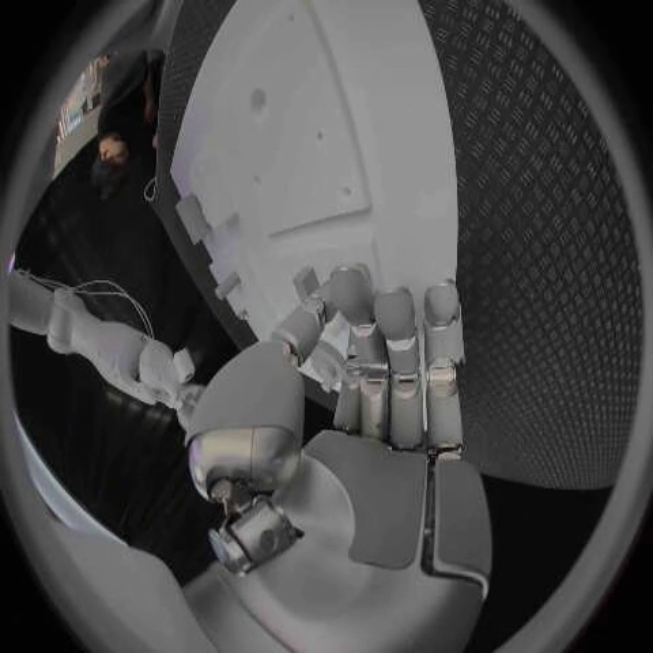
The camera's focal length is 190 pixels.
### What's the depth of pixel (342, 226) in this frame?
12 centimetres from the camera.

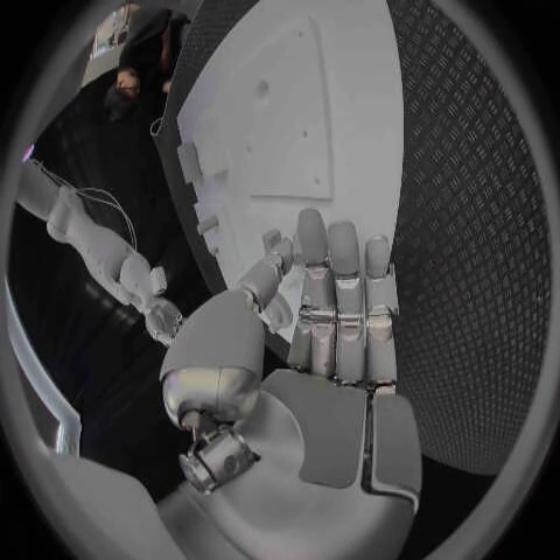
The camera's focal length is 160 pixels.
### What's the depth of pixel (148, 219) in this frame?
77 centimetres from the camera.

